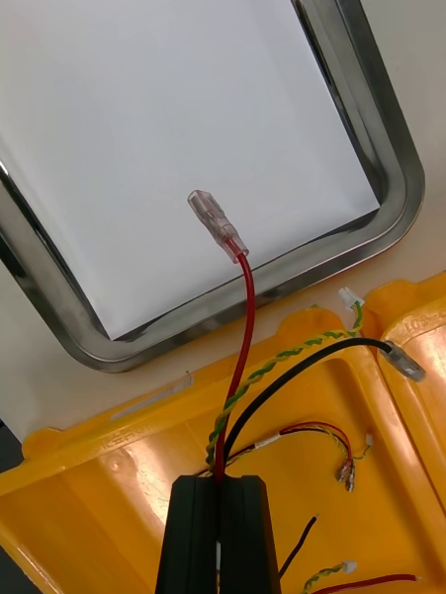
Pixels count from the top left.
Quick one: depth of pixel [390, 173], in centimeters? 23.7 cm
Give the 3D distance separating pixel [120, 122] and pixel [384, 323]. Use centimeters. 21.5 cm
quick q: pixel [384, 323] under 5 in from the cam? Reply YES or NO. NO
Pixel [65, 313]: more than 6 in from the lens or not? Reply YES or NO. YES
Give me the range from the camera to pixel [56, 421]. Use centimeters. 33.4 cm
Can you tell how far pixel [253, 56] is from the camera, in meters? 0.234 m
